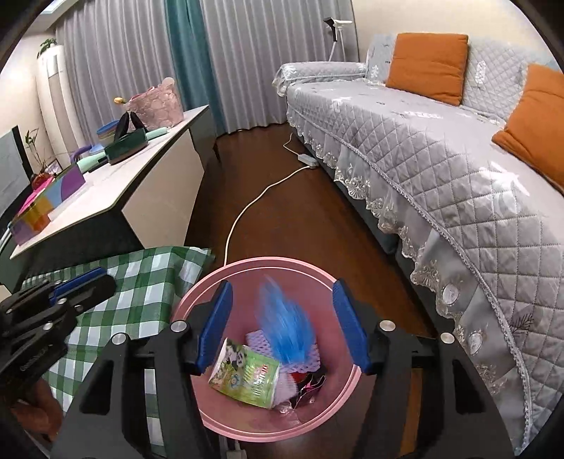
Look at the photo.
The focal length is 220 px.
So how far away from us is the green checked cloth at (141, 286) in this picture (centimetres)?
26.0 cm
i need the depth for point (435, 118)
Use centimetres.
37.4 cm
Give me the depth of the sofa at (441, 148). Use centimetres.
26.8 cm
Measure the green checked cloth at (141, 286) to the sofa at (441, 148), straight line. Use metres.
0.516 m
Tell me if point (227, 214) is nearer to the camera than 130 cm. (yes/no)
yes
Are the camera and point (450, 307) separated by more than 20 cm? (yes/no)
yes
